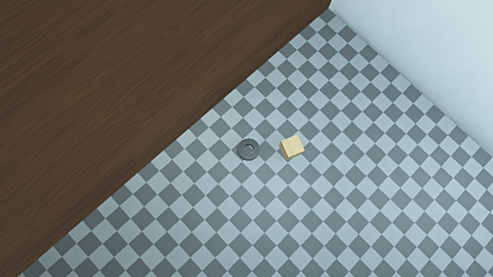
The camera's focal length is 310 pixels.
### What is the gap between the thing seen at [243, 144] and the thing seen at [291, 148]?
Approx. 6 centimetres.

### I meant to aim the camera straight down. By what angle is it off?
Approx. 16 deg.

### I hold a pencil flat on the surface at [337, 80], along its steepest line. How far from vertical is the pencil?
Approx. 90 deg.

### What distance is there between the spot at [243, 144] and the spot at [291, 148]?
Approx. 15 centimetres.

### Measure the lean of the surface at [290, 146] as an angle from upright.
Approx. 89 deg.

